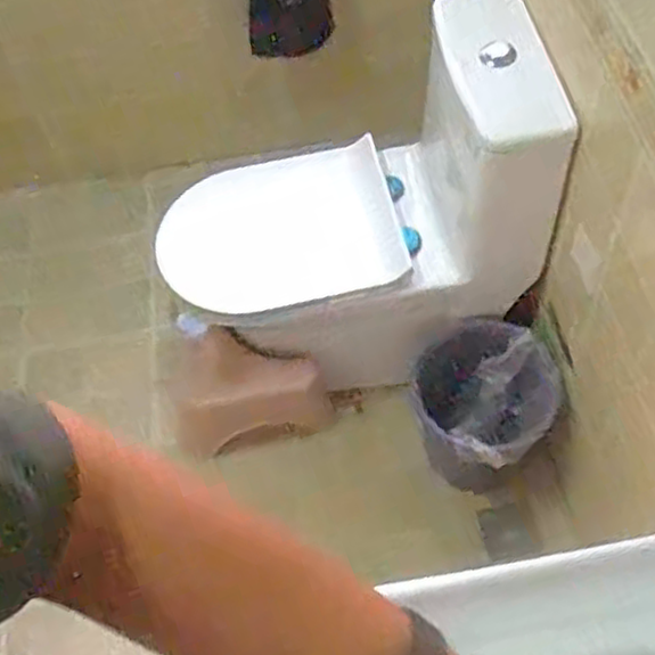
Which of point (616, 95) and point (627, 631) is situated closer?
point (627, 631)

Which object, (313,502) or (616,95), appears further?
(313,502)

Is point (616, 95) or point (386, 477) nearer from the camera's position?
point (616, 95)

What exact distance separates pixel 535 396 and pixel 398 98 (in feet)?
2.190

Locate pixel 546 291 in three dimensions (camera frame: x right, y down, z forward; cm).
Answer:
(38.8, -6.5, 141.3)

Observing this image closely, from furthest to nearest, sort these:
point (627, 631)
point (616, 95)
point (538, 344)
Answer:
point (538, 344)
point (616, 95)
point (627, 631)

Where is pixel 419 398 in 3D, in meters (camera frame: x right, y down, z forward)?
(0.179, 0.136, 1.558)

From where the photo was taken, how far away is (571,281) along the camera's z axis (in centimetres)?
135.3

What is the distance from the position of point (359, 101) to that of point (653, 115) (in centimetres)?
65.8

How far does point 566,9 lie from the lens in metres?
1.167

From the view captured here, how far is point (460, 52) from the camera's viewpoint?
1.253 meters

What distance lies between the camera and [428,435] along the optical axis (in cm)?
153.6

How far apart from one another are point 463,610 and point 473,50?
0.860 m

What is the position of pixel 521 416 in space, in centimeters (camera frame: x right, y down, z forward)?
(35.3, 16.1, 145.9)

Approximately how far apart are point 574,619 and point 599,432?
69.7 cm

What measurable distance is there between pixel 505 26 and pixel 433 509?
86.3 centimetres

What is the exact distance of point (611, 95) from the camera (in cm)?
114.7

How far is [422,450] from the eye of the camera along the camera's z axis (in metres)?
1.561

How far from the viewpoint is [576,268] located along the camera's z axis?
1328 millimetres

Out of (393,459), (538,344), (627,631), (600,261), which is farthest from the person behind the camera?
(393,459)

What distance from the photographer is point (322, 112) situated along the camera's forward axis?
1649mm

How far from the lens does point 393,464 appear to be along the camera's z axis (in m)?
1.584

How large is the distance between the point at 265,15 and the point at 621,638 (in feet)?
3.737
